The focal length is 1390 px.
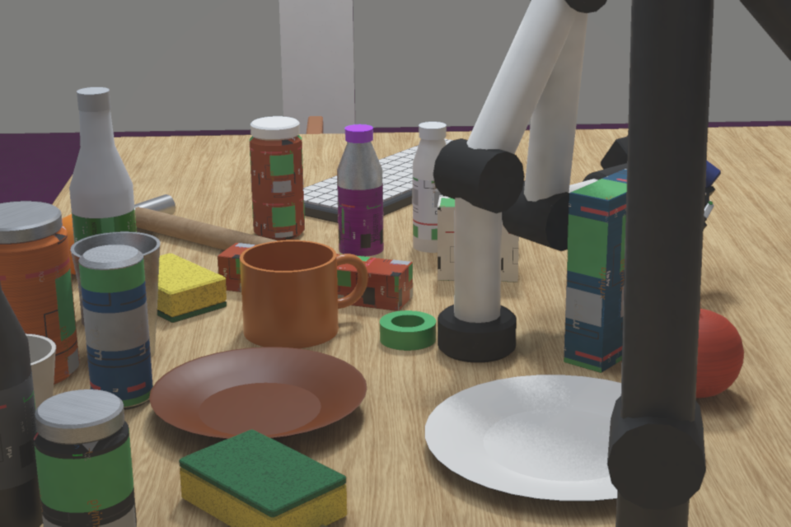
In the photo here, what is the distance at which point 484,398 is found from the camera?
3.860 feet

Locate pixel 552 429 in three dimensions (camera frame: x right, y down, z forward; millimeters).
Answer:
(128, 136, 1137)

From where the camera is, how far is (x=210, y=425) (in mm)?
1150

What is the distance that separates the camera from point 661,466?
0.818 metres

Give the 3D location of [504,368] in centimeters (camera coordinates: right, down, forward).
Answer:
(9.9, 9.5, 126.2)

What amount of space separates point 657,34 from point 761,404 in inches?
20.94

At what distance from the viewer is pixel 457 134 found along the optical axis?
205.7cm

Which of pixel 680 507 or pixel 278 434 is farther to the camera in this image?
pixel 278 434

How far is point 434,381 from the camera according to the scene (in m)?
1.237

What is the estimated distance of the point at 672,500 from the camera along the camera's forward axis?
0.824m

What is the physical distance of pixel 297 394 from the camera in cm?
120.4

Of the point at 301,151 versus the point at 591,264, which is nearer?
the point at 591,264

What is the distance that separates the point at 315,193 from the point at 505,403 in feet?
2.034

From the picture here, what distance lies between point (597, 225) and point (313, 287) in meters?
0.272

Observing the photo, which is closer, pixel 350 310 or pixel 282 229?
pixel 350 310

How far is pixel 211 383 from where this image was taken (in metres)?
1.218

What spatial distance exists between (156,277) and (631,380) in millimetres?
574
